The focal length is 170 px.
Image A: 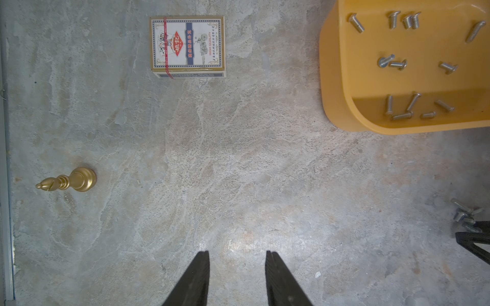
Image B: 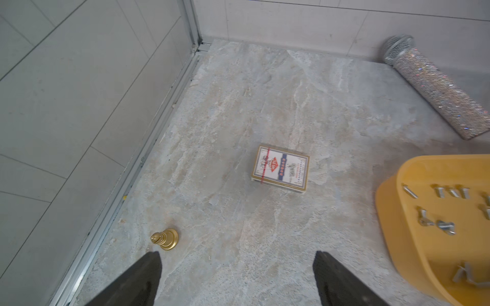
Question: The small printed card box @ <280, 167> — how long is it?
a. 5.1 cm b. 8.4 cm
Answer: b. 8.4 cm

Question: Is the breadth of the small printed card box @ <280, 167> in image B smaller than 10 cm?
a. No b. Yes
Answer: b. Yes

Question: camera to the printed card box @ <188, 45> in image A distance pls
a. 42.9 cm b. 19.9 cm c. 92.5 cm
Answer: b. 19.9 cm

